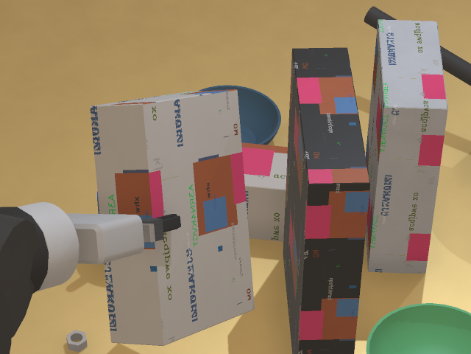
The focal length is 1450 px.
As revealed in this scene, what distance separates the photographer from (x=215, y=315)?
52.72 inches

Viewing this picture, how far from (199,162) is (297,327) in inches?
7.81

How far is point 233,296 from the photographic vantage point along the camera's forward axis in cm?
136.5

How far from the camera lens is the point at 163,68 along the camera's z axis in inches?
72.29

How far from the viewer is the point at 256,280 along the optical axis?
1552 millimetres

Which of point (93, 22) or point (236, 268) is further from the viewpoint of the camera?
point (93, 22)

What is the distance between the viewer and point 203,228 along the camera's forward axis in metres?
1.32

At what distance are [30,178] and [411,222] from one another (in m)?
0.45

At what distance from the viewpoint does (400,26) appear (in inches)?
59.78

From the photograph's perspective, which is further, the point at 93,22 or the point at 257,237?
the point at 93,22

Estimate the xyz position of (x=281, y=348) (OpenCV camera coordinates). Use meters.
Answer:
(0.047, 0.174, 1.479)

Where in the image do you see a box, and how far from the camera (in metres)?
[189, 183], 1.305 metres

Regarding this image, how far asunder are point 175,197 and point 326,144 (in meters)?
0.14

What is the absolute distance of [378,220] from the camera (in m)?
1.51

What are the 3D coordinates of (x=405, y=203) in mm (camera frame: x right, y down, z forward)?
(175, 27, 1496)

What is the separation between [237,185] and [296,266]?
0.10 m

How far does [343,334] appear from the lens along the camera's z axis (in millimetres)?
1376

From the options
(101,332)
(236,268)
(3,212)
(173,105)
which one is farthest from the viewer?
(101,332)
